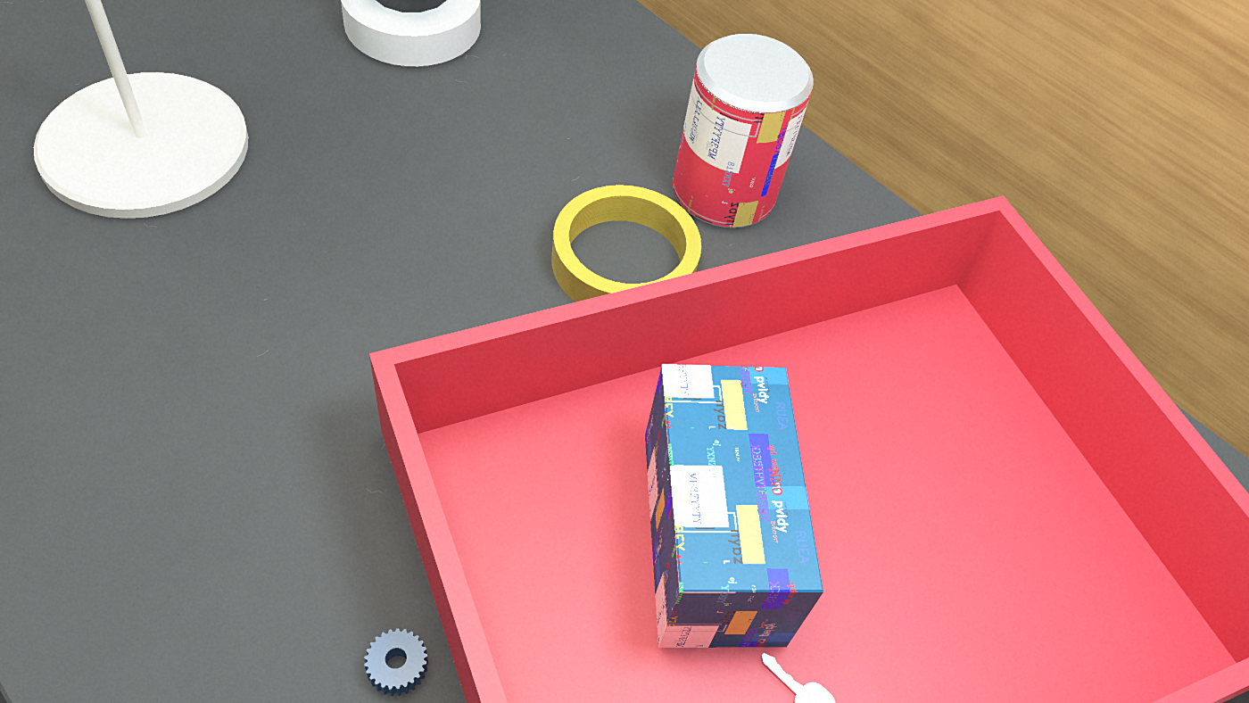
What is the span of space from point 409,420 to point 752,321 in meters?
0.228

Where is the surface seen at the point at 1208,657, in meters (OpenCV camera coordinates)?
(0.314, 0.165, 0.545)

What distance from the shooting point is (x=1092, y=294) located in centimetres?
100.1

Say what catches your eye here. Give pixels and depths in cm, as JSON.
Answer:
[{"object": "box", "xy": [728, 509], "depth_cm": 48.3}, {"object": "gear", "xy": [401, 674], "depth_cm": 48.5}]

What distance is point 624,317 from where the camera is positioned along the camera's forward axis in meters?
0.560

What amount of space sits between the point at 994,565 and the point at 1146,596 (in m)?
0.086

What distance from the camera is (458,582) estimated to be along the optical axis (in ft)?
1.471

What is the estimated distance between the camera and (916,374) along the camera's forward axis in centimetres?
63.7

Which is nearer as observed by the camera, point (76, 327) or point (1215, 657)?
point (1215, 657)

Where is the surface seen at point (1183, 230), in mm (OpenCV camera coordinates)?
(495, -107, 896)

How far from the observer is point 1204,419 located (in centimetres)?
97.8

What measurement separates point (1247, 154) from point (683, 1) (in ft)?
2.122

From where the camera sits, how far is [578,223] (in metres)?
0.669

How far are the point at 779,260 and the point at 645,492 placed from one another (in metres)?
0.154

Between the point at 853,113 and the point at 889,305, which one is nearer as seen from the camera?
the point at 889,305

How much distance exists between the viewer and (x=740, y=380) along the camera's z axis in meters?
0.529

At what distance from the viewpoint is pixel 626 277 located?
26.07 inches
